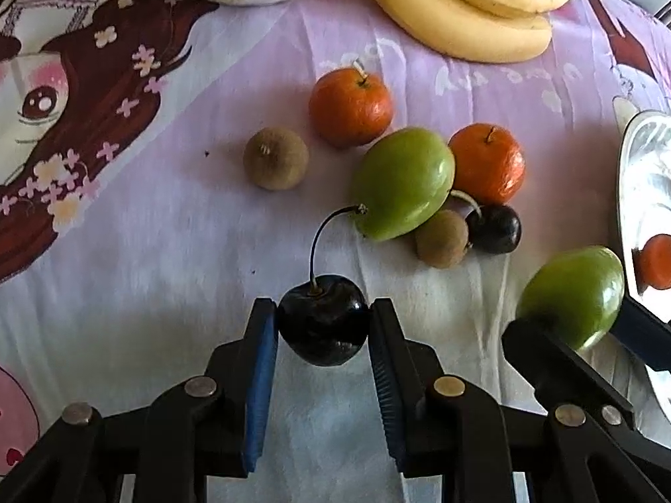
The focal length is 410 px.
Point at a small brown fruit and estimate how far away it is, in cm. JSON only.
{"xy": [274, 156], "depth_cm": 15.9}
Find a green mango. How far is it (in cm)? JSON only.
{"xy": [403, 180], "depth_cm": 15.5}
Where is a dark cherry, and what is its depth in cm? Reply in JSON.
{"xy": [495, 228], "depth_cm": 17.1}
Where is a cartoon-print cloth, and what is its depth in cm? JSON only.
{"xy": [31, 222], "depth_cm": 14.5}
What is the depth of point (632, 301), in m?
0.128
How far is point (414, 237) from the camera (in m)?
0.180
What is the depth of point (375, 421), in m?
0.147
